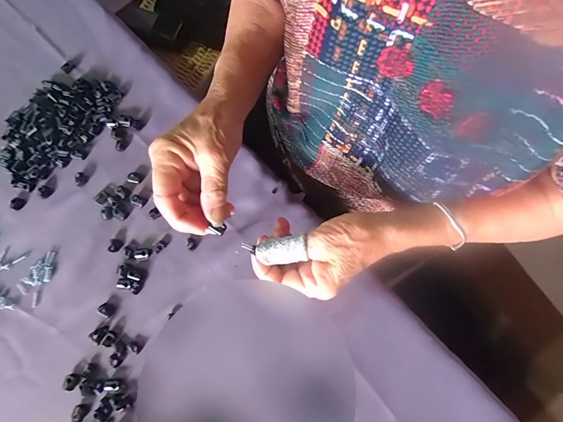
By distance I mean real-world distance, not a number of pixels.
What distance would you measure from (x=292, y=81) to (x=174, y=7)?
0.581 m

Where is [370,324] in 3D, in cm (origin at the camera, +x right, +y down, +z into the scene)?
(9.6, 12.1, 33.7)

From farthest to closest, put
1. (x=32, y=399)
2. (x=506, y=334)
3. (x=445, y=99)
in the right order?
(x=506, y=334) → (x=32, y=399) → (x=445, y=99)

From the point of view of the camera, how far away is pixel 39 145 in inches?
14.45

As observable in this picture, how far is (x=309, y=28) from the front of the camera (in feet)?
0.759

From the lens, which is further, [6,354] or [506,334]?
[506,334]

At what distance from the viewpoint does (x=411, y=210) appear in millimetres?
274

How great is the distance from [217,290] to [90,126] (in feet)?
0.811

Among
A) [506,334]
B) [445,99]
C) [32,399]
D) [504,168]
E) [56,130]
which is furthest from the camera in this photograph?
[506,334]

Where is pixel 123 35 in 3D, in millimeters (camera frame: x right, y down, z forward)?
(-200, -222, 397)

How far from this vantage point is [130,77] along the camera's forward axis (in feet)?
1.281

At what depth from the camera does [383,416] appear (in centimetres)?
31.2

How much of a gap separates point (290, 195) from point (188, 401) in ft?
0.785

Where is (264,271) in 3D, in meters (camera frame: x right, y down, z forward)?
(-0.015, 0.053, 0.275)

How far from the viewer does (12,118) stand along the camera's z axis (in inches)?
14.52

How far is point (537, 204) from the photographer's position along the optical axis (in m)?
0.266

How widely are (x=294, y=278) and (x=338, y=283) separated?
0.125 feet

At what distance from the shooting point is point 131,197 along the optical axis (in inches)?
14.04

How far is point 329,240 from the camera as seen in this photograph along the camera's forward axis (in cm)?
25.5

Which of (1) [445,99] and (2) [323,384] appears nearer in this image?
(1) [445,99]

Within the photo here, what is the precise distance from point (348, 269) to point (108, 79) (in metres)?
0.364

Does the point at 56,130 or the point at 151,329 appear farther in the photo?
the point at 56,130

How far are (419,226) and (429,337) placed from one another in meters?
0.136
